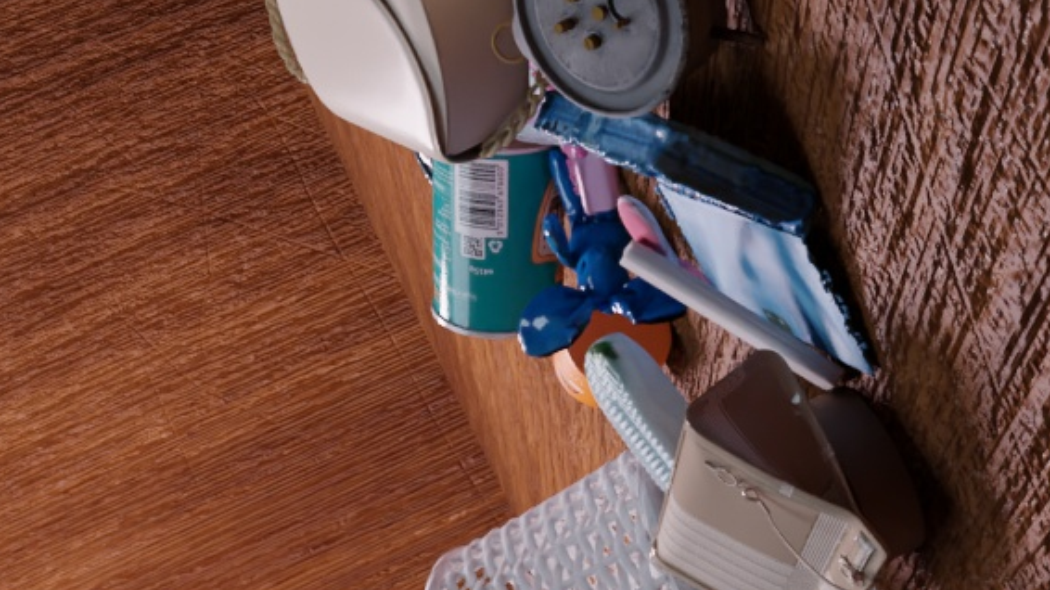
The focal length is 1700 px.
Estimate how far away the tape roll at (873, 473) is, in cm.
89.7
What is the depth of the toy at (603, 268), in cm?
112.8
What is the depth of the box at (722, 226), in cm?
91.3
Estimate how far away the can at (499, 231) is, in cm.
123.5
